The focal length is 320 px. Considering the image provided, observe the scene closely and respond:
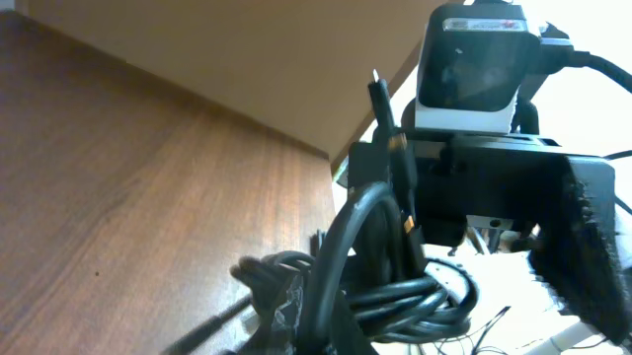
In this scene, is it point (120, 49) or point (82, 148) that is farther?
point (120, 49)

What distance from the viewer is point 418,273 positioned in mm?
136

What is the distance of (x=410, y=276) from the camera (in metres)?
0.14

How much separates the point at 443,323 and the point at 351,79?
74.2 centimetres

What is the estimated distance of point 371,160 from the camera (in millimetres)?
162

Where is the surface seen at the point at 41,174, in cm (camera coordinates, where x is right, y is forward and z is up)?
(-38.0, 43.9, 0.6)

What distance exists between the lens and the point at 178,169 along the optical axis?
0.58 m

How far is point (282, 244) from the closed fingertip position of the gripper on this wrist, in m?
0.48

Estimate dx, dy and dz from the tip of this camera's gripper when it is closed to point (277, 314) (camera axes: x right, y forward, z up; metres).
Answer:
(-0.007, -0.027, 0.005)

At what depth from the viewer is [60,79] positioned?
605 mm

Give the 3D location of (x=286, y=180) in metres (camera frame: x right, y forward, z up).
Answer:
(-0.067, 0.722, -0.006)

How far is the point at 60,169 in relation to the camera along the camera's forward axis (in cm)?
46.1

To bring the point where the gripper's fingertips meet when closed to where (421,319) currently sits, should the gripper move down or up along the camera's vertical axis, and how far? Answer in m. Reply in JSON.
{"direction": "down", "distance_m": 0.024}

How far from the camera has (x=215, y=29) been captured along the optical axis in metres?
0.74

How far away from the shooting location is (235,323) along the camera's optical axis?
0.41 metres

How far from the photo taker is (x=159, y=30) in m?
0.74

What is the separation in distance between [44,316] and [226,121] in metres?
0.54

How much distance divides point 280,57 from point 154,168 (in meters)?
0.41

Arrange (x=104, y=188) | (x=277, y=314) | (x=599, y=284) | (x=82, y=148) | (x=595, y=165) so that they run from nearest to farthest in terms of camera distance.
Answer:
(x=277, y=314) → (x=599, y=284) → (x=595, y=165) → (x=104, y=188) → (x=82, y=148)

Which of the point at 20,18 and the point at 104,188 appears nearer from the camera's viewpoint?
the point at 104,188

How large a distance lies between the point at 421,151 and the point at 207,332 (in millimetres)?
353

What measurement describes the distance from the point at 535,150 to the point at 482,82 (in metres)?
0.04

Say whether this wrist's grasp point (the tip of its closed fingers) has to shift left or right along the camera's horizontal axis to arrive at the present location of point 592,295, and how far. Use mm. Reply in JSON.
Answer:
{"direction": "right", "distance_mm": 102}

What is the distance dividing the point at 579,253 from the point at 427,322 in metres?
0.07

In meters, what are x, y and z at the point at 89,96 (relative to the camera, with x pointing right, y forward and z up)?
(-0.436, 0.609, 0.158)

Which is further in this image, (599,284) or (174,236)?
(174,236)

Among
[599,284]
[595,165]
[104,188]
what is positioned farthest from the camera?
[104,188]
